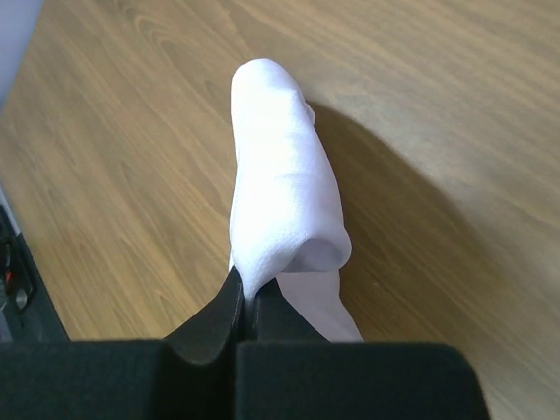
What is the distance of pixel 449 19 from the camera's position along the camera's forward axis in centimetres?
28.3

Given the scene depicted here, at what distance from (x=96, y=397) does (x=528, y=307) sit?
10.99 inches

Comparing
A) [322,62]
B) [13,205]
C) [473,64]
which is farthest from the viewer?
[13,205]

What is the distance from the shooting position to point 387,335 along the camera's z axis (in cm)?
29.1

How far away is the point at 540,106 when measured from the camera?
9.82 inches

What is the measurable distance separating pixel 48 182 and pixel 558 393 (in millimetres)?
641

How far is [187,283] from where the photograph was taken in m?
0.405

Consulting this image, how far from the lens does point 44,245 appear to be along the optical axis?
0.573m

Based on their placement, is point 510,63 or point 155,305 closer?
point 510,63

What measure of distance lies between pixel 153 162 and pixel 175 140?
0.043 m

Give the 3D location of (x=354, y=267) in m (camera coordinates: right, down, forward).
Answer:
(0.059, 0.046, 0.309)

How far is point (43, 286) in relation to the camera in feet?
1.867

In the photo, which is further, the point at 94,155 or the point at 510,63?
the point at 94,155

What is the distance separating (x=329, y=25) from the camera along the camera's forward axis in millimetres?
334

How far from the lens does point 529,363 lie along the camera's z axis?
242mm

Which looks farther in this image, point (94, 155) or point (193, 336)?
point (94, 155)

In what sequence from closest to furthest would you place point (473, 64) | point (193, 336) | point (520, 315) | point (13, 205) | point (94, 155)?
1. point (193, 336)
2. point (520, 315)
3. point (473, 64)
4. point (94, 155)
5. point (13, 205)

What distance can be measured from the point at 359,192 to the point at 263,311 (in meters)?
0.228

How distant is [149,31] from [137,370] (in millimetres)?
511

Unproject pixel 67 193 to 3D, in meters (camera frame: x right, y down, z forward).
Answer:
(-0.305, -0.023, 0.545)

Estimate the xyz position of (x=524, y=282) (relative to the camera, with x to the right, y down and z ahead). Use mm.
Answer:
(156, 46, 247)

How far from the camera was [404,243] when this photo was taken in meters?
0.289

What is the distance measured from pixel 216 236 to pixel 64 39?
427mm
